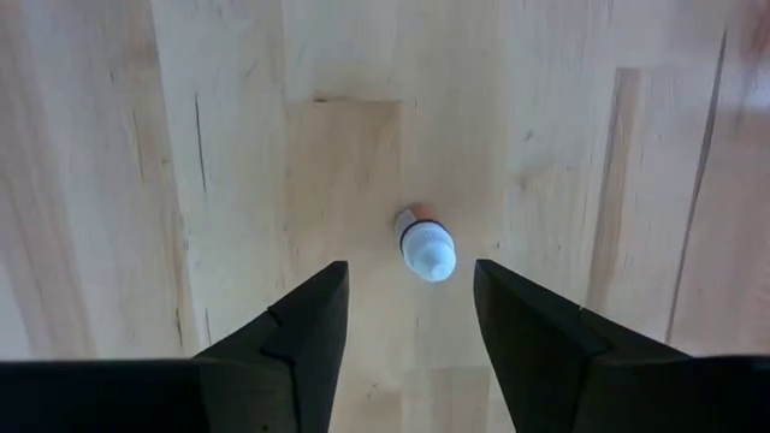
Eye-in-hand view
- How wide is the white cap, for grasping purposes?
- 0.7 inches
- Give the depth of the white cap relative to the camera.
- 5.1 inches
